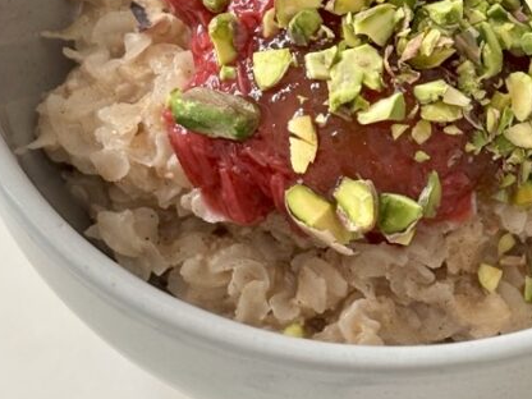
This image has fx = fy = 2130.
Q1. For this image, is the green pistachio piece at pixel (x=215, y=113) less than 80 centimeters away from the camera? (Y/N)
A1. Y

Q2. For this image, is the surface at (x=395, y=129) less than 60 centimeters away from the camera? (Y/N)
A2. Y

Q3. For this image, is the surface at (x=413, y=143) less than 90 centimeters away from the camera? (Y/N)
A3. Y

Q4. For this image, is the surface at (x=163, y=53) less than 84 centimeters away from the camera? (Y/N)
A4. Y

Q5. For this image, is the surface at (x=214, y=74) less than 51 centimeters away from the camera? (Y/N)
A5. Y

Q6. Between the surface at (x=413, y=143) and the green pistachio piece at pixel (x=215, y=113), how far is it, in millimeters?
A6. Roughly 32 millimeters in a straight line.

